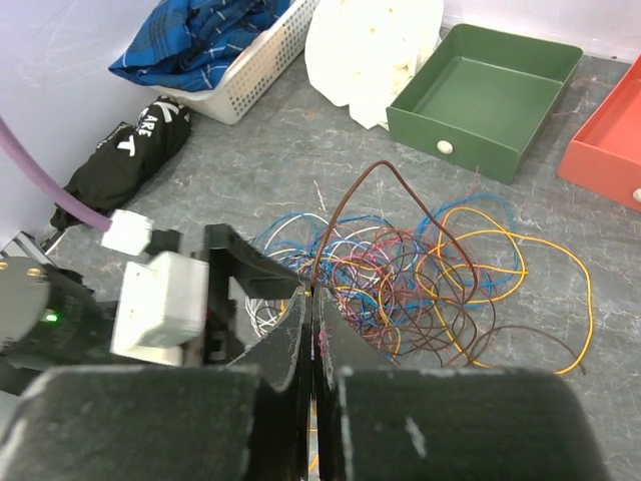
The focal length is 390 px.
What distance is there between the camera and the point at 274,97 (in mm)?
694

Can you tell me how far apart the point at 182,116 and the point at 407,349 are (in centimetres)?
54.0

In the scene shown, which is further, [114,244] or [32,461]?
[114,244]

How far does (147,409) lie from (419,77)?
0.609m

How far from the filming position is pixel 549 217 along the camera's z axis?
0.474m

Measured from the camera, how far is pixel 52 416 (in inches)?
1.24

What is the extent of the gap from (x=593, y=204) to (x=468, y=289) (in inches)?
7.32

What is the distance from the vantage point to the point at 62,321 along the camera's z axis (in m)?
0.222

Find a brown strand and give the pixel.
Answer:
(383, 162)

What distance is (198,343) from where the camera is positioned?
24.4cm

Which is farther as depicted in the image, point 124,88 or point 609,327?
point 124,88

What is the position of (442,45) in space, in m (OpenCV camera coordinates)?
(0.184, -0.291, 0.578)

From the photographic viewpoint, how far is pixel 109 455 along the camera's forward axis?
3.0 cm

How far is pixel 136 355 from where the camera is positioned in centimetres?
21.2

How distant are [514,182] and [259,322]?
375 millimetres

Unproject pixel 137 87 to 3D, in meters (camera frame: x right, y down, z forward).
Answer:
(-0.349, -0.296, 0.748)

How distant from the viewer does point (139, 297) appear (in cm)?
20.0

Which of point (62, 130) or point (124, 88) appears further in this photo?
point (124, 88)
